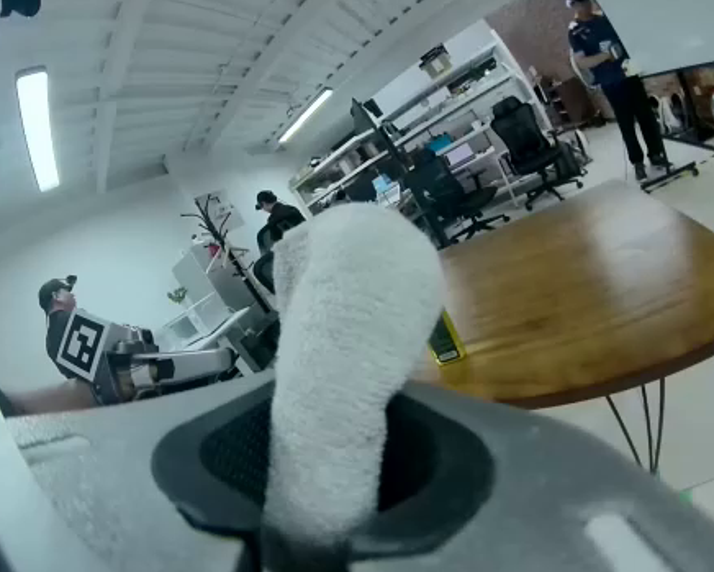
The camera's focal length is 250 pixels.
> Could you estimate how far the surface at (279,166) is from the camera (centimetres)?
401.0 centimetres.
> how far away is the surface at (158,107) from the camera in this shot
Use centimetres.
The surface at (158,107) sits about 161.9 centimetres away.
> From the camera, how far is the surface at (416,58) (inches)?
The camera is 113.5 inches from the surface at (416,58).
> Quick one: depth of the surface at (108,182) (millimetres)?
I'd say 1932 millimetres.
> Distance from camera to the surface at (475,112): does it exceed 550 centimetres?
no
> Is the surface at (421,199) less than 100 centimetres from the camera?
no
